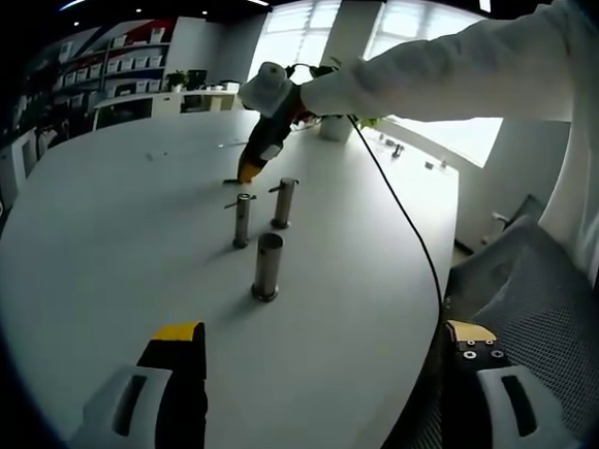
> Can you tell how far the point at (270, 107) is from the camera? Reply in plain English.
10.8 inches.
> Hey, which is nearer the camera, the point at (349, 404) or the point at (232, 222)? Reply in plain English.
The point at (349, 404) is in front.
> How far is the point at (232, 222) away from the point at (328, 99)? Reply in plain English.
Estimated: 8.4 inches.
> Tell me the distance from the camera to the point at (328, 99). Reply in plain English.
10.6 inches.
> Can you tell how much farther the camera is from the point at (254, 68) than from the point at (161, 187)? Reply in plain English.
122.6 inches, approximately.
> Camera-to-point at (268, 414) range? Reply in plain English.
Estimated at 4.3 inches.
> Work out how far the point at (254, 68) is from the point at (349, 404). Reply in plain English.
They're about 184.5 inches apart.
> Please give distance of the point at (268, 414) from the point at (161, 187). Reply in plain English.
Best guess: 13.7 inches.
